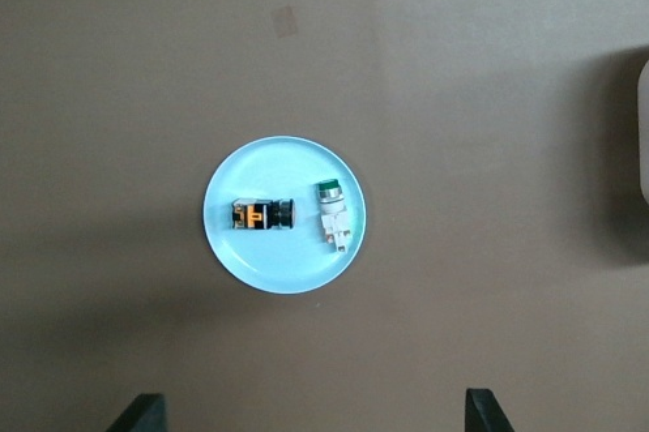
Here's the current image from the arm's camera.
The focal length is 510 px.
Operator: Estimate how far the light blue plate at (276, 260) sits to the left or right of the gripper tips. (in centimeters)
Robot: 8.0 centimeters to the left
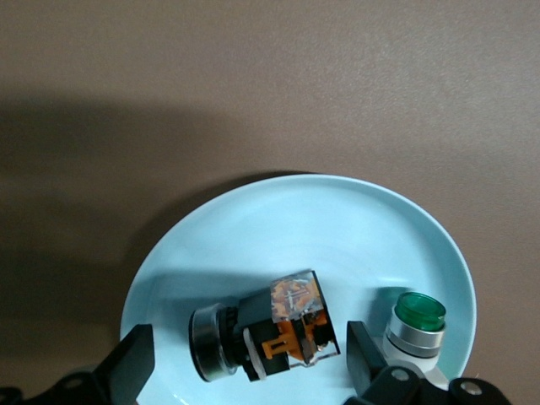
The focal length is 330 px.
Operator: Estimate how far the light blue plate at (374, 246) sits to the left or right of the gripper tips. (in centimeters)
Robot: 6.4 centimeters to the right
